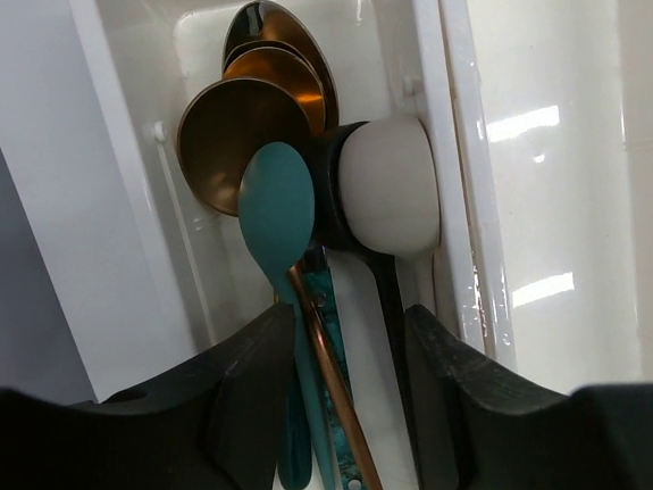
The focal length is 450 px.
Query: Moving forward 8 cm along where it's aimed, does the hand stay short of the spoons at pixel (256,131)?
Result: No.
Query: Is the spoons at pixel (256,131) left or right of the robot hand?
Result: Going by the photo, left.
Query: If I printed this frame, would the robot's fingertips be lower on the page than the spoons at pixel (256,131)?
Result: Yes.
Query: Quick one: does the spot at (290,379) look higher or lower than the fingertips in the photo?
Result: In the photo, the spot at (290,379) appears lower than the fingertips.
